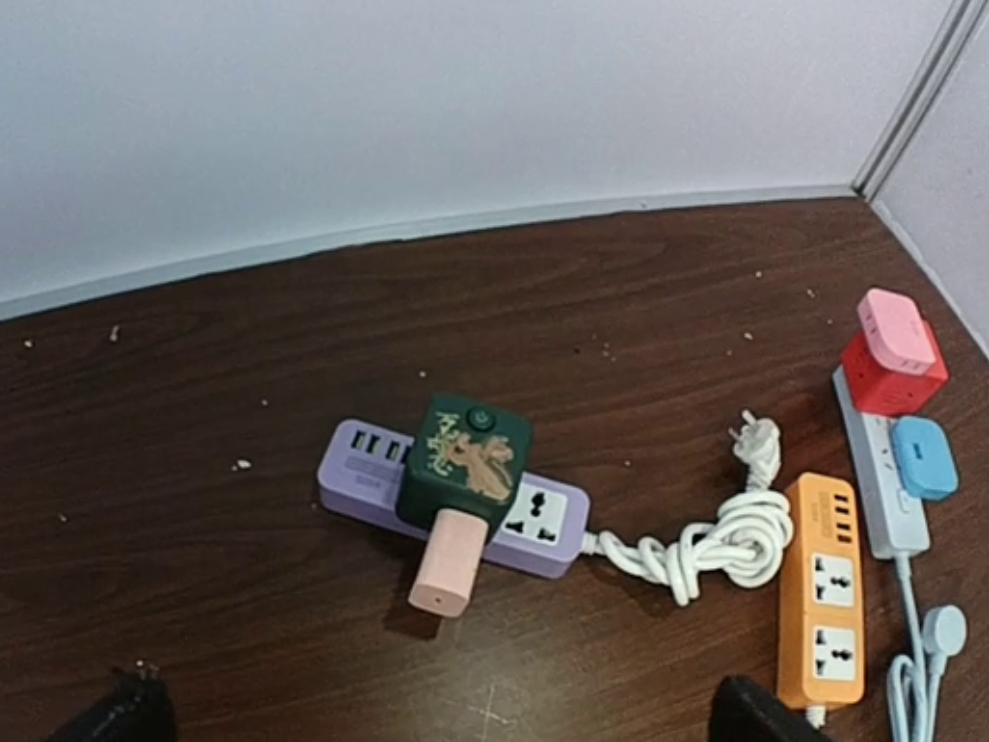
Input: If someone looks at a mirrored copy of this photo, which side, right or left, should they search for the white socket strip located at (882, 490)?
[A] left [B] right
Output: A
Input: With the camera turned upside down around its lens axis, which side of the white socket strip located at (882, 490) would the purple socket strip located at (546, 519) be on, right or left?
[A] left [B] right
Output: B
Input: Trading the positions of the dark green cube adapter and the orange socket strip located at (820, 588), which of them, the dark green cube adapter or the orange socket strip located at (820, 588), moves to the right?
[A] the orange socket strip [B] the dark green cube adapter
Output: B
Input: If you're looking at the orange socket strip located at (820, 588) in the image and want to look at the pink plug next, which way do you shift your gaze, left or right?
[A] right [B] left
Output: B
Input: Would a small leftward step of the gripper, as seen by the wrist camera, shrink its side-to-side gap to the purple socket strip located at (546, 519)?
[A] yes [B] no
Output: B
